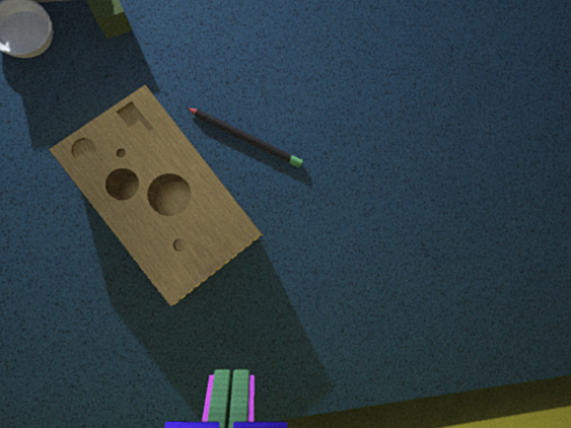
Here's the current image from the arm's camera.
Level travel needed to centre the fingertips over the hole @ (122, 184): 14.7 cm
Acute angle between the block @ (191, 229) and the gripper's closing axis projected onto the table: 51°
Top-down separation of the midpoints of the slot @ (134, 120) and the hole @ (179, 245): 11.9 cm
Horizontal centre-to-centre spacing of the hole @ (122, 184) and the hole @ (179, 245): 7.4 cm
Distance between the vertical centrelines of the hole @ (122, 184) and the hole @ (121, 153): 2.8 cm
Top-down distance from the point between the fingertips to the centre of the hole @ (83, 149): 19.2 cm
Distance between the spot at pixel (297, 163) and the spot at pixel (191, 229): 13.2 cm
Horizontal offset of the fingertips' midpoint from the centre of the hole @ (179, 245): 7.3 cm
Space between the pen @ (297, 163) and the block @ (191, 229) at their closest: 2.3 cm
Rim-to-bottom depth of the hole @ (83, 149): 0.3 cm
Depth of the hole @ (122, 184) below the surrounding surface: 3.4 cm
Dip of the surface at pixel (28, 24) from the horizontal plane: 0°
